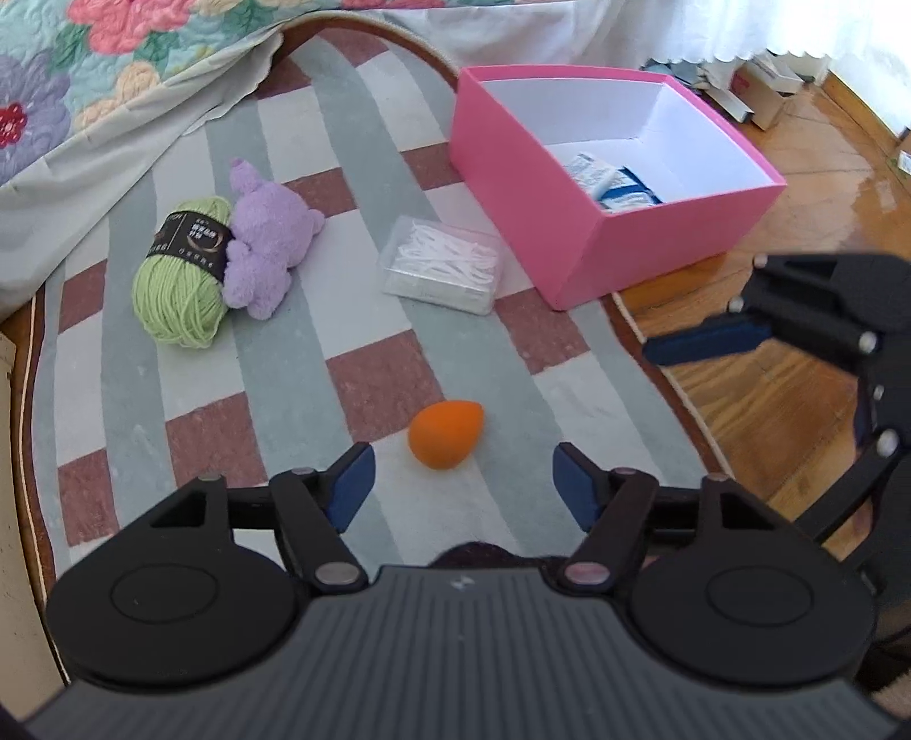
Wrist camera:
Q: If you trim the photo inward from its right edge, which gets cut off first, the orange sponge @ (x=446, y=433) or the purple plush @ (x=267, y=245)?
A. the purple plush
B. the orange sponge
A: B
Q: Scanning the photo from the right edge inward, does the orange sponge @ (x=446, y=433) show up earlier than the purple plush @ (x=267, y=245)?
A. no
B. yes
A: B
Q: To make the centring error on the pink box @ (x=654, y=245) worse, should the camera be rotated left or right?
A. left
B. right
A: A
